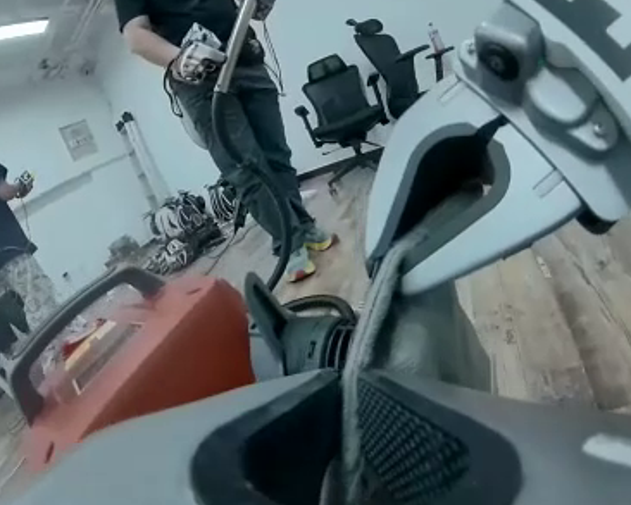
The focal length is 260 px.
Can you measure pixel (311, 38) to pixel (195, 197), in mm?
approx 2312 mm

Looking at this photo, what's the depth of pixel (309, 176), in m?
The camera is 2.839 m from pixel (309, 176).

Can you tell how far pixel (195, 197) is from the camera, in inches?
Somewhere near 127.0 in.

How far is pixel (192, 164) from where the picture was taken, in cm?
336.2 cm, roughly.

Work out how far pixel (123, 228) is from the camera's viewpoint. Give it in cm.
Somewhere near 358.4 cm.

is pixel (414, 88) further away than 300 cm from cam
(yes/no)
no

